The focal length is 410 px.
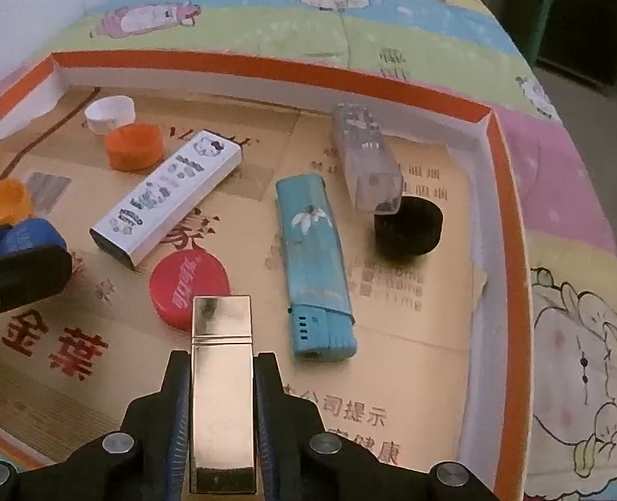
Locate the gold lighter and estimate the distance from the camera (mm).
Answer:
(222, 388), 108 mm

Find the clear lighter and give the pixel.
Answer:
[366,154]

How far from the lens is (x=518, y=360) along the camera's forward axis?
125mm

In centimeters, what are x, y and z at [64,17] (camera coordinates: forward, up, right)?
(36.2, 28.2, -27.2)

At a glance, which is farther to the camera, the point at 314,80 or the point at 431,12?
the point at 431,12

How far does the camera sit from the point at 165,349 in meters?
0.142

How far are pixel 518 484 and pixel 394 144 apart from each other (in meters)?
0.182

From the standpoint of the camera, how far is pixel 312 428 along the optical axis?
0.085 m

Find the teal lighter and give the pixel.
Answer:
(314, 260)

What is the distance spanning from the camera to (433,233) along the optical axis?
0.164 metres

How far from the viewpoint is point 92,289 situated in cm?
15.2

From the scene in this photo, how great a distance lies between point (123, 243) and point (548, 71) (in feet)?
6.931

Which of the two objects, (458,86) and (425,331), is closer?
(425,331)

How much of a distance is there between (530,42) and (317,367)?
3.363 feet

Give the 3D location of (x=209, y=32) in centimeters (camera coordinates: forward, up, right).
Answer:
(32.1, 19.6, -8.0)

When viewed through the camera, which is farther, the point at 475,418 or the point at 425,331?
the point at 425,331

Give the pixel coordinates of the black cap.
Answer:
(407,224)

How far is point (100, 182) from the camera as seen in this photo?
0.186m

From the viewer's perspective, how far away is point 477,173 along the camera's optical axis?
0.697ft

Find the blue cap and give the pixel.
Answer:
(33, 231)

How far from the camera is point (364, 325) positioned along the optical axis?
0.510 ft

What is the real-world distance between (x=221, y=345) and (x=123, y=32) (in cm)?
35.3
